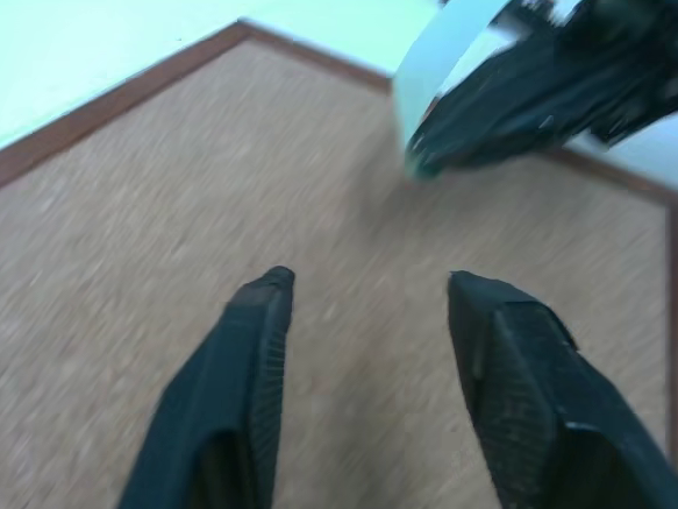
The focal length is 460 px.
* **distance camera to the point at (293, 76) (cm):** 26.2
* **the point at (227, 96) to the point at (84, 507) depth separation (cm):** 12.4
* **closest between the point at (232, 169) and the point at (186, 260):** point at (186, 260)
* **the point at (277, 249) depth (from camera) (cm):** 17.8
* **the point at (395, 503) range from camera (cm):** 12.7
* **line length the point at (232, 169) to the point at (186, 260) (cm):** 5.4
